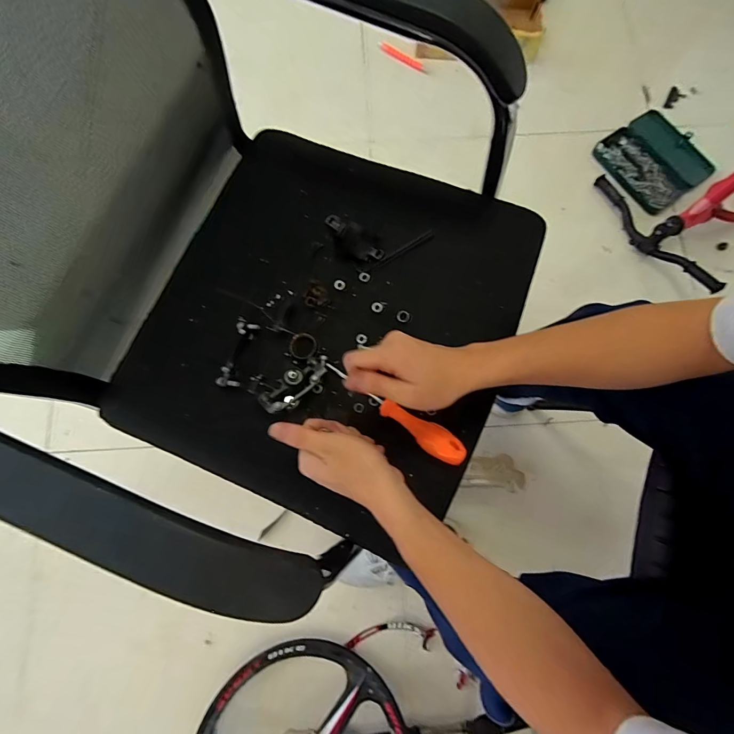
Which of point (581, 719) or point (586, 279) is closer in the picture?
point (581, 719)

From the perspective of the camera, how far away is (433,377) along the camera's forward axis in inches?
13.59

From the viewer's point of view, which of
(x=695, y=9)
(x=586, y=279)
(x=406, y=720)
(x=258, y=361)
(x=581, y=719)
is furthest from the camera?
(x=695, y=9)

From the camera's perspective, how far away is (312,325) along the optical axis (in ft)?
1.596

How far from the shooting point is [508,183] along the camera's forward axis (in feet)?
3.574

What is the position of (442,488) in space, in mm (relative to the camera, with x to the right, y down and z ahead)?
(87, 139, 442)

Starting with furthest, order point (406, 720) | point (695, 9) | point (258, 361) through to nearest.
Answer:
point (695, 9) > point (406, 720) > point (258, 361)

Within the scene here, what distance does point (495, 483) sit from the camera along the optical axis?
0.778 meters

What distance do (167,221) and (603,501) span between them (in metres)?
0.979

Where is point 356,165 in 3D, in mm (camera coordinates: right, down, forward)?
(-15, -278, 533)

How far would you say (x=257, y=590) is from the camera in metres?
0.256

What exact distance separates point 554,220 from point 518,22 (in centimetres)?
61.2

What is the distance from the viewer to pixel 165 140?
489 mm

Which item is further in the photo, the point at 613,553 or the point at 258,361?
the point at 613,553

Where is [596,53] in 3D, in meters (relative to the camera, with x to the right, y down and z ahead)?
(0.642, -0.876, 1.078)

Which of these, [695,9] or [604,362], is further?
[695,9]

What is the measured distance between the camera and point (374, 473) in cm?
33.3

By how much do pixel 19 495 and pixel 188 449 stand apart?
221 mm

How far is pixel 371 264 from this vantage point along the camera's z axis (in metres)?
0.496

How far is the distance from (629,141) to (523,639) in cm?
122.2

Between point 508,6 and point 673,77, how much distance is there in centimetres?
50.2

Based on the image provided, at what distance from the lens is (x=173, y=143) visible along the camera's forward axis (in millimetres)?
493

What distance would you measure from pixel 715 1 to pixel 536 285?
1.005m
